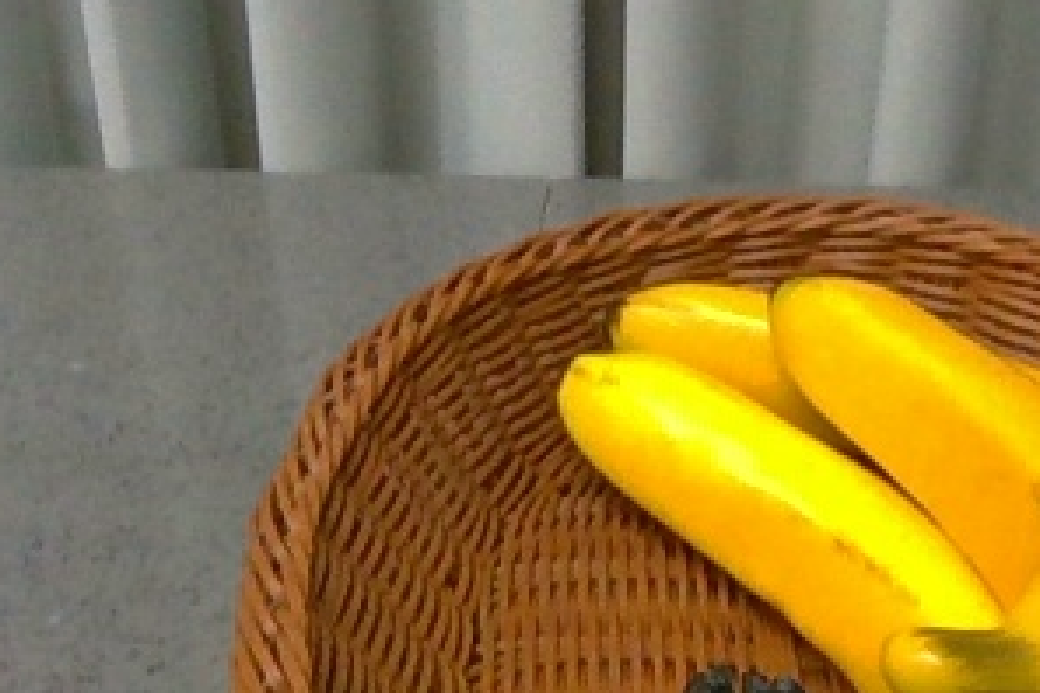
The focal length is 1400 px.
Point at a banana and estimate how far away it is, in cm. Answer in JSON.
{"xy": [814, 533], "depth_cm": 33.9}
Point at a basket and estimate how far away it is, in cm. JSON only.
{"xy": [474, 631], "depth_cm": 35.6}
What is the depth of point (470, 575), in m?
0.370
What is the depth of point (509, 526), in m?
0.393
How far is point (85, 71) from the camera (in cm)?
66.8
